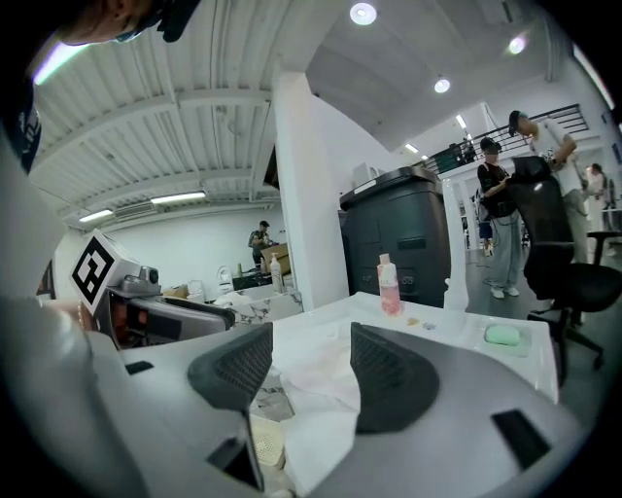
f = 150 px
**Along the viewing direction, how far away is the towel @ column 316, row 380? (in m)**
0.25

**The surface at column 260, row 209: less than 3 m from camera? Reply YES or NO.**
NO

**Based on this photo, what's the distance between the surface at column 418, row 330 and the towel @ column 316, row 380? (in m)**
0.32

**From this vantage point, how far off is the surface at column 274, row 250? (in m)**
2.12

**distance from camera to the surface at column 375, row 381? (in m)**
0.06

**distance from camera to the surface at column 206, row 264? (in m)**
3.44

